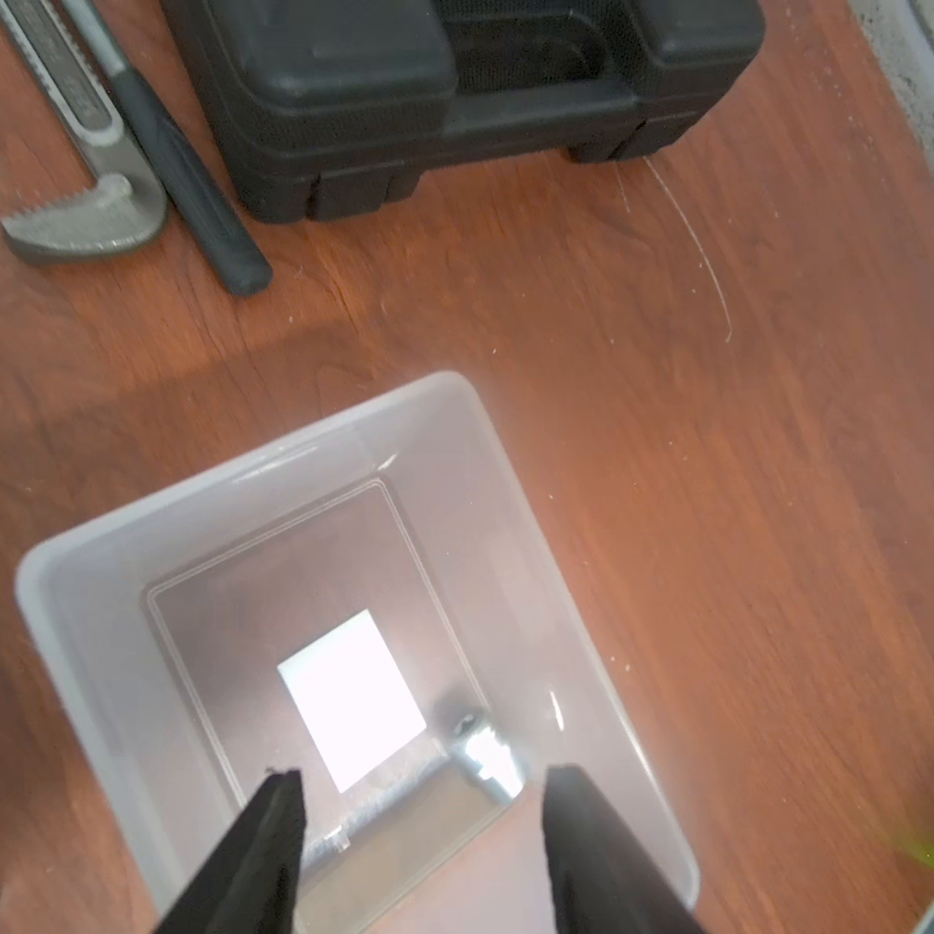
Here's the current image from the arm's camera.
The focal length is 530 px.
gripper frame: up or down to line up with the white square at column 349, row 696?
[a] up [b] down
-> b
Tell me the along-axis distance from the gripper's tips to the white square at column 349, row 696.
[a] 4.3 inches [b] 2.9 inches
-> b
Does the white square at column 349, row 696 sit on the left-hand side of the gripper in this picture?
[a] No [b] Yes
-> b
